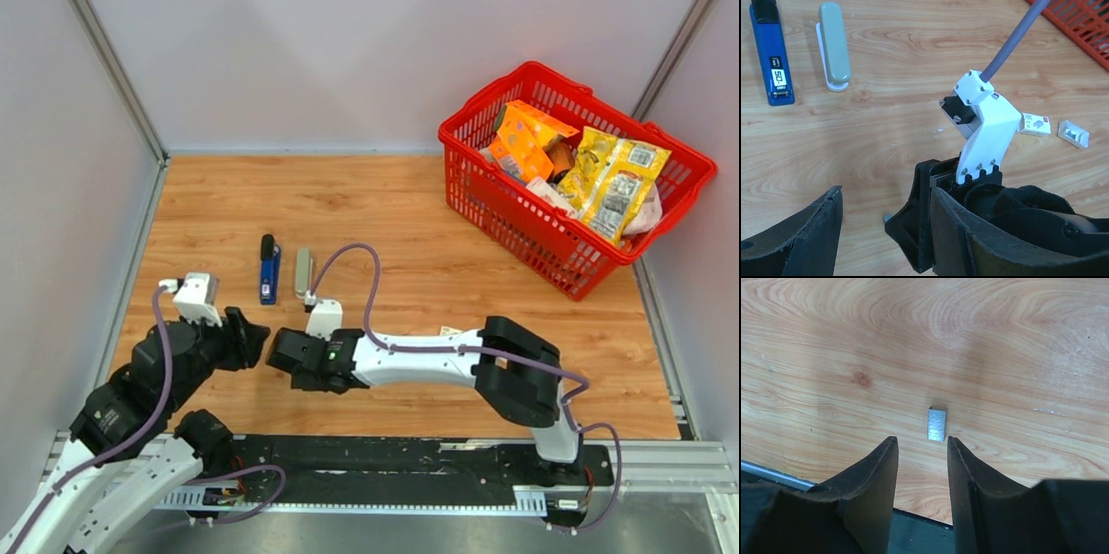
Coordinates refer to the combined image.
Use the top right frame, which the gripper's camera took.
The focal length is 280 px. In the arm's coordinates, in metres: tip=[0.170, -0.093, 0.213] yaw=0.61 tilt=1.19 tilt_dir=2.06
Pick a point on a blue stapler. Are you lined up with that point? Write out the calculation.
Blue stapler: at (772, 56)
Going straight down, the gripper lands at: (836, 218)
Gap right in the image ≈ -0.092 m
Gap up in the image ≈ 0.179 m
Image right, in the arm's axes = (cos(yaw), sin(yaw)) = (cos(0.61), sin(0.61)) = (0.820, 0.573)
Image up, in the arm's axes = (-sin(yaw), cos(yaw)) = (-0.573, 0.820)
Move = gap right · image right + gap up · image up = -0.092 · (0.820, 0.573) + 0.179 · (-0.573, 0.820) = (-0.178, 0.094) m
Target = tip + move = (0.170, -0.093) + (-0.178, 0.094) = (-0.008, 0.001) m
Distance to move = √((-0.178)² + 0.094²) = 0.201 m
Lined up (within 0.02 m)? 0.201 ≥ 0.02, so no
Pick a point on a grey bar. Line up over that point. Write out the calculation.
Grey bar: at (834, 44)
Going straight down, the gripper lands at: (836, 218)
Gap right in the image ≈ -0.022 m
Gap up in the image ≈ 0.209 m
Image right, in the arm's axes = (cos(yaw), sin(yaw)) = (cos(0.61), sin(0.61)) = (0.820, 0.573)
Image up, in the arm's axes = (-sin(yaw), cos(yaw)) = (-0.573, 0.820)
Move = gap right · image right + gap up · image up = -0.022 · (0.820, 0.573) + 0.209 · (-0.573, 0.820) = (-0.138, 0.159) m
Target = tip + move = (0.170, -0.093) + (-0.138, 0.159) = (0.032, 0.066) m
Distance to move = √((-0.138)² + 0.159²) = 0.211 m
Lined up already (within 0.02 m)? 0.211 ≥ 0.02, so no
